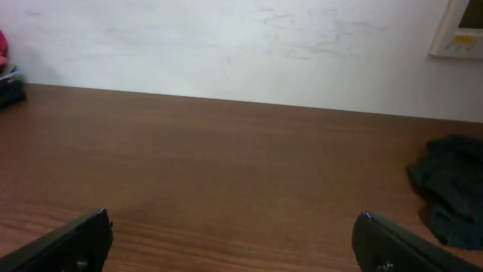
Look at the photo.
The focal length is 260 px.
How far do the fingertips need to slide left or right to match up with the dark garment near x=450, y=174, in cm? Right: 30.2 cm
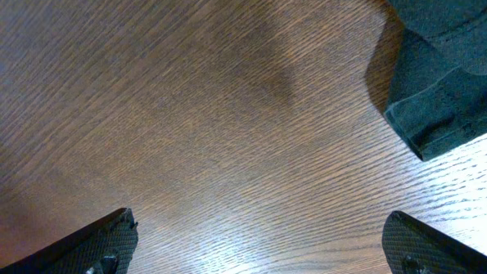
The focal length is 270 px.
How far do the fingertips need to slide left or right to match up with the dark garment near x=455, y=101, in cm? Right: 9.2 cm
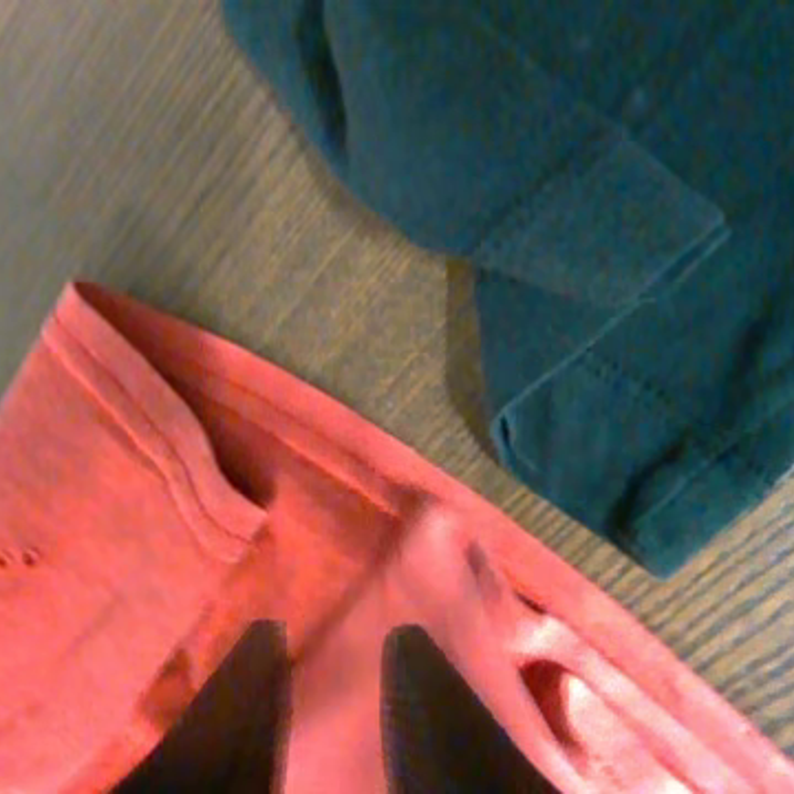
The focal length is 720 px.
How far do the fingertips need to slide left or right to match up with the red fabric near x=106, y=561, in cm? Left: 5.2 cm
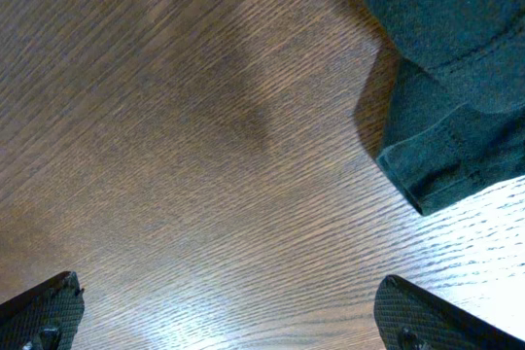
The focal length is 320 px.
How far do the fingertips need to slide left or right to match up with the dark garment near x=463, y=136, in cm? Right: 9.2 cm
